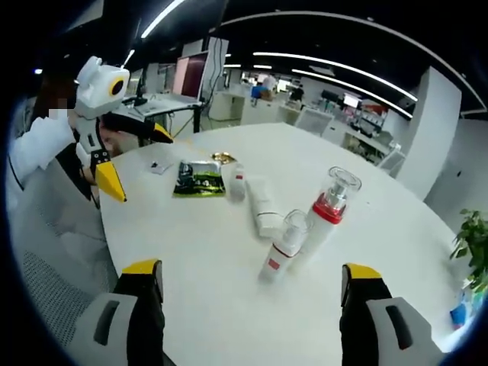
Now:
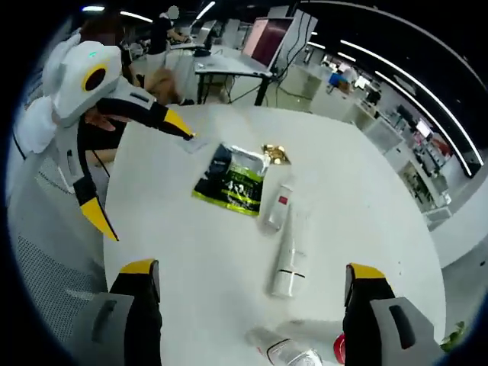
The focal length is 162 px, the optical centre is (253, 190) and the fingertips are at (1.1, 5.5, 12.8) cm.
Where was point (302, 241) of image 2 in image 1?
[265, 193]
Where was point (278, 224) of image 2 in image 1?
[242, 190]
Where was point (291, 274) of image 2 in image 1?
[266, 214]
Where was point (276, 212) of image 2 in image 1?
[237, 184]
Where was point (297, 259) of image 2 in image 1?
[266, 205]
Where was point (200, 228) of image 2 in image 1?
[187, 214]
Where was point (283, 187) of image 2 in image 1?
[236, 171]
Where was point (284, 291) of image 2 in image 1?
[266, 226]
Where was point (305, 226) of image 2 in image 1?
[263, 186]
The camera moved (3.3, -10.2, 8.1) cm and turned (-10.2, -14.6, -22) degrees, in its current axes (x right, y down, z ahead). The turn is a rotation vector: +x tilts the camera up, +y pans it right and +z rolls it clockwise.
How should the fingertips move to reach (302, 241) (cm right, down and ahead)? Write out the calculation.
Match in image 1: (265, 193)
Lens distortion: small
With the camera's turn undone = (265, 193) rotated by (10.2, 14.6, 22) degrees = (311, 177)
Shift in y = 177 - 241 = -64 px
Pixels from centre = 177 - 190 = -13 px
Depth = (focal length * move down - pixels from centre * move ahead) / shift = (162 * (-10.2) - (-13) * 8.1) / (-64) = (-1652.4 - (-105.3)) / (-64) = -1547.1 / (-64) = 24.2 cm
Right of the camera ~ 7.9 cm
Down from the camera ~ 8.1 cm
From the fingertips = (right, down, depth) - fingertips = (7.9, 8.1, 24.2) - (1.1, 5.5, 12.8) = (6.8, 2.6, 11.4) cm
Between the fingers? no
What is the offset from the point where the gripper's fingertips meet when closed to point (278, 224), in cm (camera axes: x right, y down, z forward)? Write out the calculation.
Match in image 1: (242, 190)
Lens distortion: small
With the camera's turn undone = (242, 190) rotated by (10.2, 14.6, 22) degrees = (289, 165)
Shift in y = 165 - 224 = -59 px
Pixels from centre = 165 - 190 = -25 px
Depth = (focal length * move down - pixels from centre * move ahead) / shift = (162 * (-10.2) - (-25) * 8.1) / (-59) = (-1652.4 - (-202.5)) / (-59) = -1449.9 / (-59) = 24.6 cm
Right of the camera ~ 3.9 cm
Down from the camera ~ 5.3 cm
From the fingertips = (right, down, depth) - fingertips = (3.9, 5.3, 24.6) - (1.1, 5.5, 12.8) = (2.8, -0.2, 11.8) cm
Between the fingers? no
